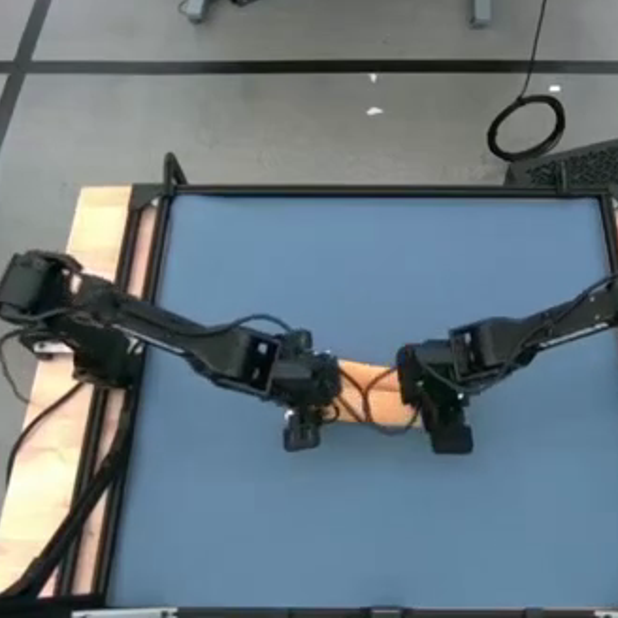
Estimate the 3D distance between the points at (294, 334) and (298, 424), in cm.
14.1
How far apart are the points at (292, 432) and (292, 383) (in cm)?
13.5
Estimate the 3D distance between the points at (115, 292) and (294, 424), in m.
0.331
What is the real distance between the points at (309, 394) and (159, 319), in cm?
20.7
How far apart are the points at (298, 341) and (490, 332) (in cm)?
30.7
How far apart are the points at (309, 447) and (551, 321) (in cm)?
38.5
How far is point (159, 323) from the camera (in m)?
0.708
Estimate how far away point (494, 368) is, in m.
0.768
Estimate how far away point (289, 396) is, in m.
0.786
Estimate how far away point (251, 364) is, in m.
0.764
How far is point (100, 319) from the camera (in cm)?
67.1
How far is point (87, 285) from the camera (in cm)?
67.1
